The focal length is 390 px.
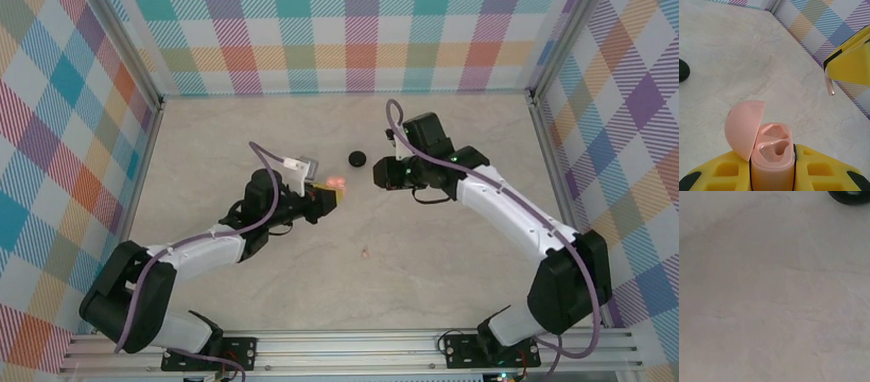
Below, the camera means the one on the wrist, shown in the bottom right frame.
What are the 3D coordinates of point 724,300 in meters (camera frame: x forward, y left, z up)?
(0.305, 0.039, -0.011)

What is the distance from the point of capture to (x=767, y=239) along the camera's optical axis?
0.307 m

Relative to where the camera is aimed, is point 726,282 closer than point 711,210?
Yes

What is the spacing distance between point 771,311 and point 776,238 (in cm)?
5.7

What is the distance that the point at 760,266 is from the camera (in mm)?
303

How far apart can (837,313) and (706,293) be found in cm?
10.6

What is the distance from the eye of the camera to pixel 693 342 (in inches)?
12.00

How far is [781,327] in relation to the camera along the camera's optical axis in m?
0.285

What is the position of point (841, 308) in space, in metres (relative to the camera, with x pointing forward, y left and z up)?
(0.274, -0.046, -0.016)

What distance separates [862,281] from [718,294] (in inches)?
4.32

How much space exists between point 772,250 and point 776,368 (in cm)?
9.0

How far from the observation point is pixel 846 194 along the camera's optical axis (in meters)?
0.278

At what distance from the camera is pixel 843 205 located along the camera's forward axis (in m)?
0.294

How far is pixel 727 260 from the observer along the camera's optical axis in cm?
31.4

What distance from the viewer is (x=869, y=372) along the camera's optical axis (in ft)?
0.845

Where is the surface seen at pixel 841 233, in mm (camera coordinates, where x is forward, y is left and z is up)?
(288, -47, 37)

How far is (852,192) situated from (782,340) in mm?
111

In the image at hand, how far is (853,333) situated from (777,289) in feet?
0.211

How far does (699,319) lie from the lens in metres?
0.308
